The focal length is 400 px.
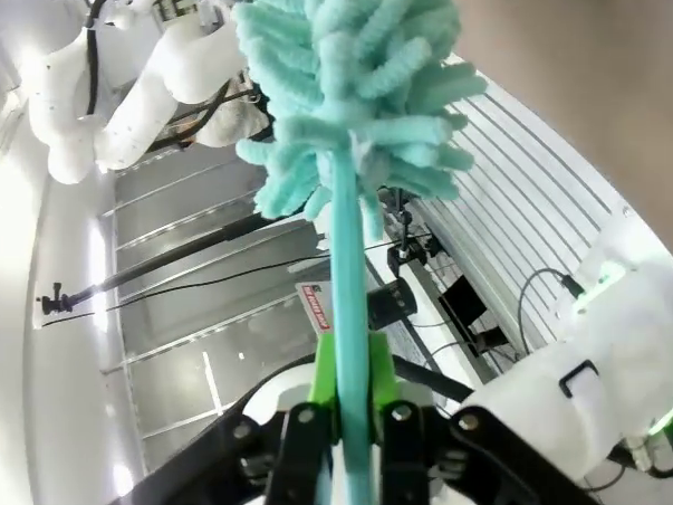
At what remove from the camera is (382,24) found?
0.099 metres

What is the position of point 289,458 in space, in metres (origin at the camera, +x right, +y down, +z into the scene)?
(-0.011, 0.047, 0.084)

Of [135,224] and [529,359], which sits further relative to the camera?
[135,224]

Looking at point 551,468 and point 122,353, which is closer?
point 551,468

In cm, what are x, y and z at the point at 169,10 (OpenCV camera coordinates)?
(-129.7, -187.3, 254.2)

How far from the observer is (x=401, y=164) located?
0.408 ft

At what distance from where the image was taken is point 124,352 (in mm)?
2866

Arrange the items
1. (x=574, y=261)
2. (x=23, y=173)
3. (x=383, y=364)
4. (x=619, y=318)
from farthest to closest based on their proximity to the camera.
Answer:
(x=23, y=173), (x=574, y=261), (x=619, y=318), (x=383, y=364)

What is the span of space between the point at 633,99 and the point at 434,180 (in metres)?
0.130

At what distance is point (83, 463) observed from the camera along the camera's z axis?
6.326ft

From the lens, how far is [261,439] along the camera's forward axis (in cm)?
9.5

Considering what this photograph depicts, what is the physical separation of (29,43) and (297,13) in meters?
4.671

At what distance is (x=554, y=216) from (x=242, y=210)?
3490mm

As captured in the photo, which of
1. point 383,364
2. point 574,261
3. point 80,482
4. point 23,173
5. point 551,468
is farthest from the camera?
point 23,173

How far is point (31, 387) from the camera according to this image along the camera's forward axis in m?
1.809

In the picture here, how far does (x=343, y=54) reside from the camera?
101mm

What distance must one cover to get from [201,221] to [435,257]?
325.1cm

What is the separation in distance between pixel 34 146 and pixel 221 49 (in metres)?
3.153

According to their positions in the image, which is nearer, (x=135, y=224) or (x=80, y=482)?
(x=80, y=482)

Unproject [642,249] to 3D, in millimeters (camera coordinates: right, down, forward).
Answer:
(295, -5, 311)

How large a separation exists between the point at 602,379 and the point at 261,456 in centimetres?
27.1

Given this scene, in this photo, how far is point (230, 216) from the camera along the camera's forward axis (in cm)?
369.6

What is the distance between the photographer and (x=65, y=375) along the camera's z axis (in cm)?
219.9
